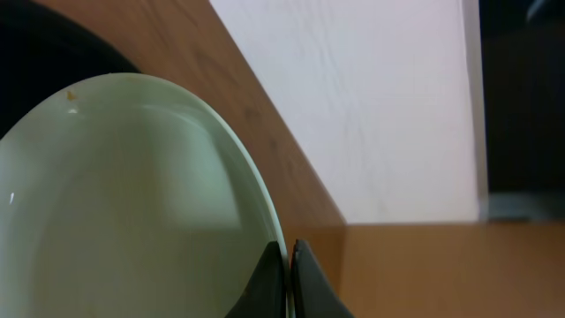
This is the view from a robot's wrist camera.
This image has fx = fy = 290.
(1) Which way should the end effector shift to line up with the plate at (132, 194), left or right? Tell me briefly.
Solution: Should be left.
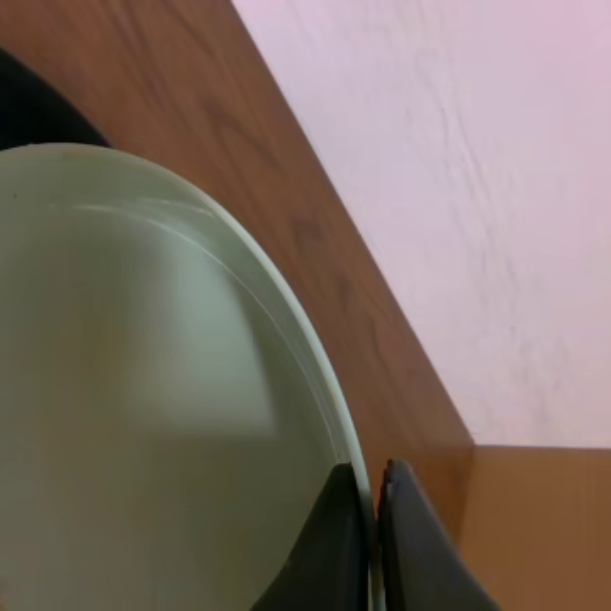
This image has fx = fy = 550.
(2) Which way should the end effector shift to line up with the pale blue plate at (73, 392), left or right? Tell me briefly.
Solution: Should be left.
